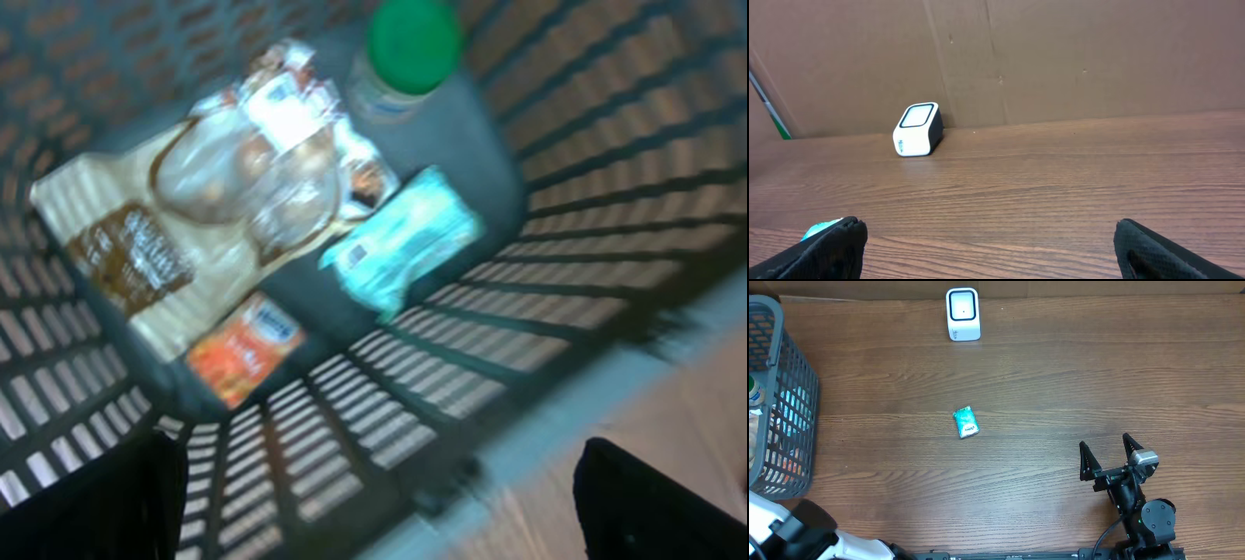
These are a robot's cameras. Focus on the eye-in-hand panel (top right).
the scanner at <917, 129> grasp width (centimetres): 11.4
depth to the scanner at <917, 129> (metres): 0.558
